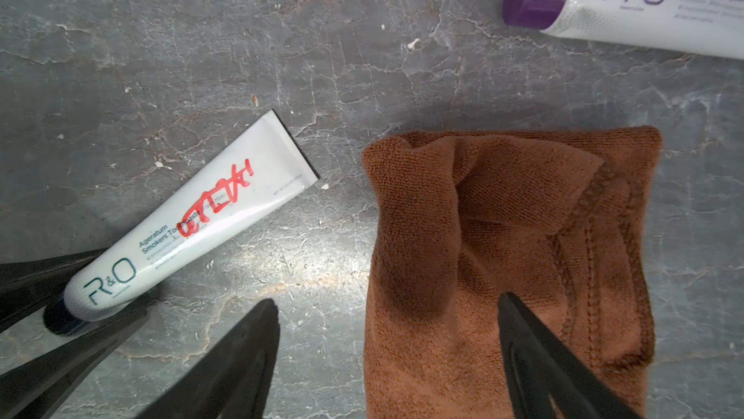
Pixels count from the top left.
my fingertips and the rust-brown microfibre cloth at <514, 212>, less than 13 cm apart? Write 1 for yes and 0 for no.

1

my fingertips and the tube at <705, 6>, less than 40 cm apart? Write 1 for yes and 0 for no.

1

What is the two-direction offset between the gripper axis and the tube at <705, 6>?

14.8 cm right; 9.4 cm up

